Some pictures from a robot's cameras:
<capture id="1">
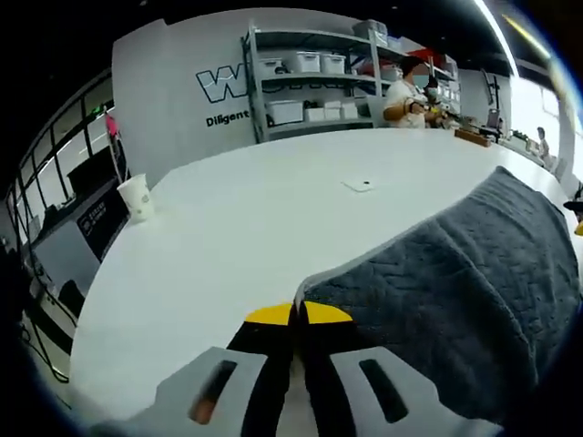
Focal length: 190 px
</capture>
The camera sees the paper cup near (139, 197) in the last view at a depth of 283mm.
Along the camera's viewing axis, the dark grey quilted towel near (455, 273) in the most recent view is 118mm out.
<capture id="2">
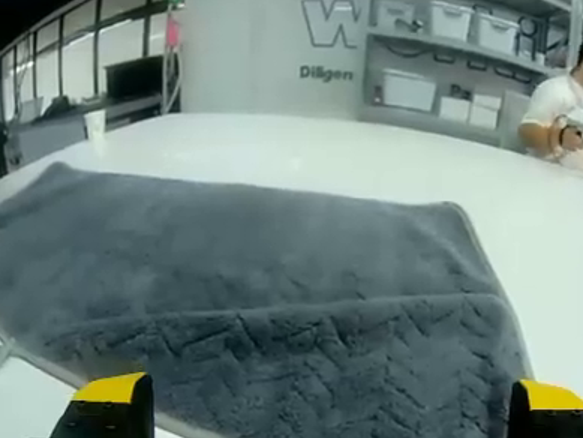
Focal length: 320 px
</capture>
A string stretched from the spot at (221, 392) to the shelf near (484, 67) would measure 2879mm.
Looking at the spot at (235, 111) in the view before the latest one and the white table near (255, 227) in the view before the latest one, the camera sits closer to the white table near (255, 227) in the view before the latest one.
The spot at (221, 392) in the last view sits 151mm from the camera.
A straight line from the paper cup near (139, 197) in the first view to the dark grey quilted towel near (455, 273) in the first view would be 481mm long.
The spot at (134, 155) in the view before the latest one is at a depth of 1615mm.
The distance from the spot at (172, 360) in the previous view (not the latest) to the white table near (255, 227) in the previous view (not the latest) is 181mm.
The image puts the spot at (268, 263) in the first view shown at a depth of 185mm.
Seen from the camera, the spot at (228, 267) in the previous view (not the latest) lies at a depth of 186mm.
